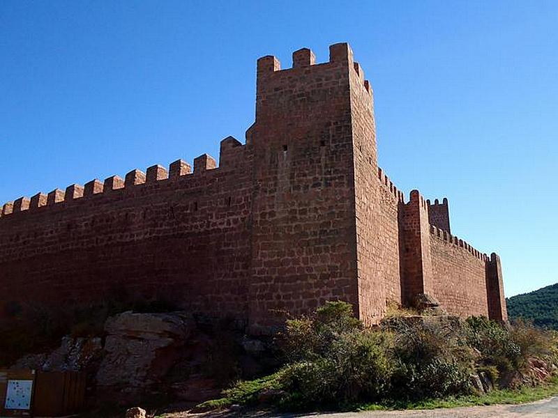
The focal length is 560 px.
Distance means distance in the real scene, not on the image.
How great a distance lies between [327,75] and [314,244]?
4580 millimetres

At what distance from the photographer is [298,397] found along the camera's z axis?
34.1 feet

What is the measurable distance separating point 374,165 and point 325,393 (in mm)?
7899

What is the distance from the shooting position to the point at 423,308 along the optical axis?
18219mm

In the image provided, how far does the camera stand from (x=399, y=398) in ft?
33.6

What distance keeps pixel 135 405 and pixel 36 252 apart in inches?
454

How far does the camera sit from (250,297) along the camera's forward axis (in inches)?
559

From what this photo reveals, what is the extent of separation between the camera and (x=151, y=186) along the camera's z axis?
1847 cm

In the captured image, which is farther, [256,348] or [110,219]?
[110,219]

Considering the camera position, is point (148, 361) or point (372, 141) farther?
point (372, 141)

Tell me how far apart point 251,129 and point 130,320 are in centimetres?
626

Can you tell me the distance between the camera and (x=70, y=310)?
17.5 meters

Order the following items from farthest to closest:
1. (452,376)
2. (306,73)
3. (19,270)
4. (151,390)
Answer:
(19,270) > (306,73) > (151,390) > (452,376)

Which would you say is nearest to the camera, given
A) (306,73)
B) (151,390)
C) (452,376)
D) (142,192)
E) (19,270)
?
(452,376)

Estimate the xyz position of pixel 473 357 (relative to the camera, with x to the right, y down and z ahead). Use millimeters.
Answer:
(4113, 3138, 11844)

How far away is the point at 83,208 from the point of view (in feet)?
66.5

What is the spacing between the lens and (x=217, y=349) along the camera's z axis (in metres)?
13.4

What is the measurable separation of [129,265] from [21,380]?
6591 millimetres

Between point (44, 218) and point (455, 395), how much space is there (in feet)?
55.7

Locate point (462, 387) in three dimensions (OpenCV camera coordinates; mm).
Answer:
(3490, 3411, 10664)

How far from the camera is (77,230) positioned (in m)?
20.3

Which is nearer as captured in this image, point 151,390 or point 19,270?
point 151,390

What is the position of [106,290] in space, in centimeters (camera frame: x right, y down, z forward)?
(-577, 274, 1869)
